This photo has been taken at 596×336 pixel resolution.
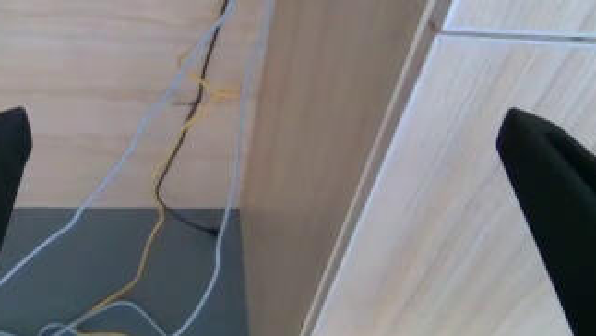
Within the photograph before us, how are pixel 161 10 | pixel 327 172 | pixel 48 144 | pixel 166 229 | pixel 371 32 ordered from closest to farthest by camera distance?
1. pixel 371 32
2. pixel 327 172
3. pixel 161 10
4. pixel 48 144
5. pixel 166 229

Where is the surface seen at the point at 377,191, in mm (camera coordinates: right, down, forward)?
(61, 19, 503)

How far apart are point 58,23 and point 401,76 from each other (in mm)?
658

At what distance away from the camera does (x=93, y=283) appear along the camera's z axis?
3.664 feet

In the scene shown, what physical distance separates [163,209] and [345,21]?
0.758 metres

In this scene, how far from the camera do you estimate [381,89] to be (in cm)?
46.9

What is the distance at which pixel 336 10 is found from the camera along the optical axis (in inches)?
23.76

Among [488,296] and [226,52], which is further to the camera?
[226,52]

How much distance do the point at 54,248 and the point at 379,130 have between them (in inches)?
34.23

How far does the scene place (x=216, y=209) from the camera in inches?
49.46

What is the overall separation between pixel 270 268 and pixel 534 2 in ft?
1.986

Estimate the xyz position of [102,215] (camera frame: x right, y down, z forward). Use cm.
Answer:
(-38.3, 9.6, 120.1)

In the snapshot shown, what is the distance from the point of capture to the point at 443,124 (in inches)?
17.77

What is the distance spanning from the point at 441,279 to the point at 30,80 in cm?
71.6

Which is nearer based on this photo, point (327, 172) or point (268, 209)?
point (327, 172)

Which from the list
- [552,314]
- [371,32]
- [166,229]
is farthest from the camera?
[166,229]

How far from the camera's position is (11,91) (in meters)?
0.987

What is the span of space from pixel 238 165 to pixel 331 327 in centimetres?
55.0

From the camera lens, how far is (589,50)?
0.414 metres

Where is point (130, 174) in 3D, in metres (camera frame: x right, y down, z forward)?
(-0.316, 0.016, 1.160)

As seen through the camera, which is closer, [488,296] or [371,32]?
[371,32]

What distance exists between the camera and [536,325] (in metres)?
0.703

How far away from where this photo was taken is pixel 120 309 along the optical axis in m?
1.095
